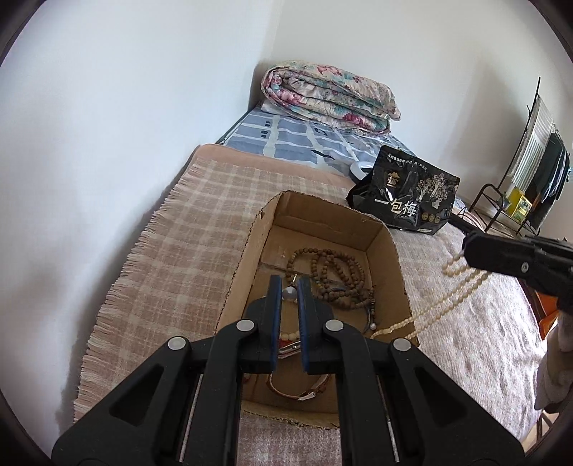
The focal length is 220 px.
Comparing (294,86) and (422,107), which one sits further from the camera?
(422,107)

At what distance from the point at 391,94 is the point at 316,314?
122.1 centimetres

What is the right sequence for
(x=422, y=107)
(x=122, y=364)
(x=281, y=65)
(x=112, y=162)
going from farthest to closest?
1. (x=422, y=107)
2. (x=281, y=65)
3. (x=112, y=162)
4. (x=122, y=364)

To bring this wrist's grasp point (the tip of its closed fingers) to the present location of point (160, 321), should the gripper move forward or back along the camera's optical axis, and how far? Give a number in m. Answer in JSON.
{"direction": "forward", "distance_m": 0.051}

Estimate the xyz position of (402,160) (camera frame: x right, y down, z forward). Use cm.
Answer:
(20.6, -11.7, 34.5)

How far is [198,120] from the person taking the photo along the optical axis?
419mm

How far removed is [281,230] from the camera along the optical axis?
323 millimetres

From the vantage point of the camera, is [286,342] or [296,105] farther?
[296,105]

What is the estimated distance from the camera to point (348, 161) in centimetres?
66.6

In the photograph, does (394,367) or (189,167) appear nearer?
(394,367)

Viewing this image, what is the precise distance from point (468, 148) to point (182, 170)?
227.7 centimetres

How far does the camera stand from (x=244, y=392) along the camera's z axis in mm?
150

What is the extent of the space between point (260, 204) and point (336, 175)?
254mm

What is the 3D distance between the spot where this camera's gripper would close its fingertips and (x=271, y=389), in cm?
10.5

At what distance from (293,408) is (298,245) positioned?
21.1cm

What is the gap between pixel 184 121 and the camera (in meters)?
0.351

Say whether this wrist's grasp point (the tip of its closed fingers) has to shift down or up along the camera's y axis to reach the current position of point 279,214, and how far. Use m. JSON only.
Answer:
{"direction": "up", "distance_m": 0.052}

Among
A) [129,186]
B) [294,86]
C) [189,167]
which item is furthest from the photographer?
[294,86]

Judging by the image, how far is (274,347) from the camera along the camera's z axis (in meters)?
0.072

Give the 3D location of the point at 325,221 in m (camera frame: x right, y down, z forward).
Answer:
(0.056, -0.007, 0.319)

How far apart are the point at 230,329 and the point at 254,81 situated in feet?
3.781

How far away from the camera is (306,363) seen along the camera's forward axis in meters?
0.067

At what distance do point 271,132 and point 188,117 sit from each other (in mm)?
449

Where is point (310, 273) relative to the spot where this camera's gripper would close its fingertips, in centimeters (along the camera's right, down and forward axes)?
(3.0, 2.5, 14.4)

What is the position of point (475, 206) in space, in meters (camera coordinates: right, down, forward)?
(2.011, -0.209, 1.718)

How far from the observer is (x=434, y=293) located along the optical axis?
299mm

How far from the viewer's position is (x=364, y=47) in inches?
42.37
